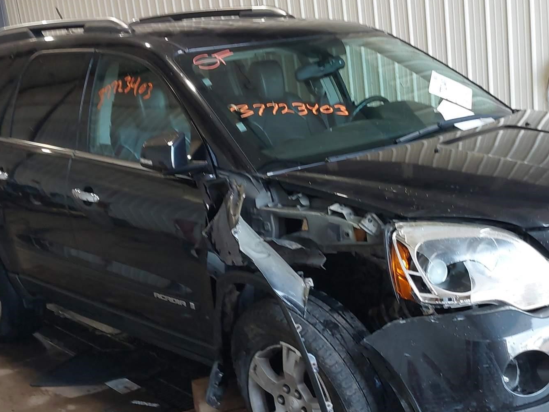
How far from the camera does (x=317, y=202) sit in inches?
112

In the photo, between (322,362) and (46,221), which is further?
(46,221)

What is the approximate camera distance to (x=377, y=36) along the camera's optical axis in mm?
4055

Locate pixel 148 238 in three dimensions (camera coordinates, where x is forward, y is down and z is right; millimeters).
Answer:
(3416, 137, -511)

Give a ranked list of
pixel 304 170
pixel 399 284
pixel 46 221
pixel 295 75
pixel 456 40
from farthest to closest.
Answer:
pixel 456 40
pixel 46 221
pixel 295 75
pixel 304 170
pixel 399 284

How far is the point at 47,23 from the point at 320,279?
262 cm

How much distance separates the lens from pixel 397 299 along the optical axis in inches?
99.5

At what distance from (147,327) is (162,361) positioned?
0.98 m

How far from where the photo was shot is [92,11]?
12.6 meters

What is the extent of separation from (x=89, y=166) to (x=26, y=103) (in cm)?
86

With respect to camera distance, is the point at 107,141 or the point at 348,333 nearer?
the point at 348,333

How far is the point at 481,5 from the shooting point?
6534 millimetres

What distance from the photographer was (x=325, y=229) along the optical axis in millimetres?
2752

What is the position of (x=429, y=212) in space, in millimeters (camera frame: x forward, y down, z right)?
(2494, 20, 480)

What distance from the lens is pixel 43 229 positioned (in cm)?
419

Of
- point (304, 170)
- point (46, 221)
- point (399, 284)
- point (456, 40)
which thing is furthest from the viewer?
point (456, 40)

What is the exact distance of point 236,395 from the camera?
3692 mm

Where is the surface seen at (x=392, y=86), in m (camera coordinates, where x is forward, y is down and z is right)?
(3.66, -0.53, 0.53)

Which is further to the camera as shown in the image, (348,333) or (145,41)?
(145,41)

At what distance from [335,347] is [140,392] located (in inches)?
72.7

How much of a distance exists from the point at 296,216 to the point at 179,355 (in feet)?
5.16

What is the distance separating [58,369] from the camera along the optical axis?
4687mm

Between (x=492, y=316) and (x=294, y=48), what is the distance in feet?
5.84
